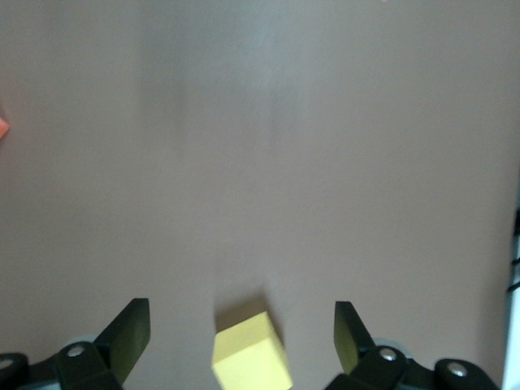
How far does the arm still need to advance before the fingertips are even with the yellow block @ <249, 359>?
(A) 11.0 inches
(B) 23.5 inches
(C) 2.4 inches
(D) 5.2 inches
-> (D)
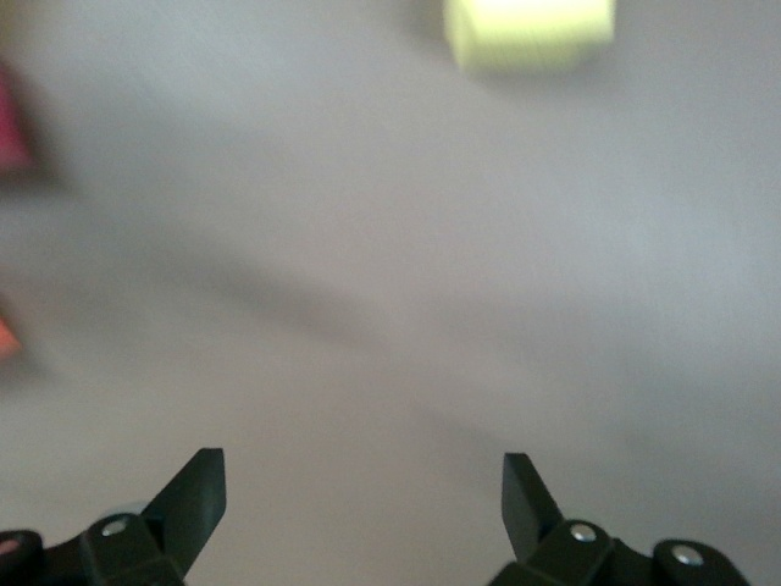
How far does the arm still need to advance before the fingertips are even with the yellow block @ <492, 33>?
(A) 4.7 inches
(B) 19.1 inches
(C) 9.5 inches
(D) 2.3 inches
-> (D)
